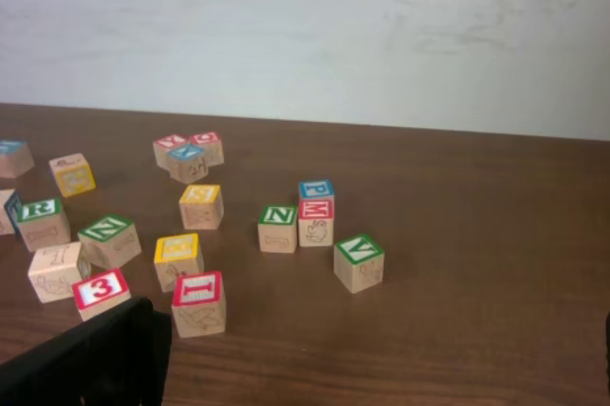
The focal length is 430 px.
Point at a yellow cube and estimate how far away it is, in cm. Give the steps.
Location: (70, 168)
Edge pixels: (67, 156), (77, 193)
Size in the image = √((77 − 67)² + (193 − 156)²) = 38 px
Real size ≈ 3.9 cm
Depth = focal length × real size ÷ size in the image = 430 × 3.9 ÷ 38 = 44.1 cm
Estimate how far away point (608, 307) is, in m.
0.336
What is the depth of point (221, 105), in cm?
62.9
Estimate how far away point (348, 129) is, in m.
0.618
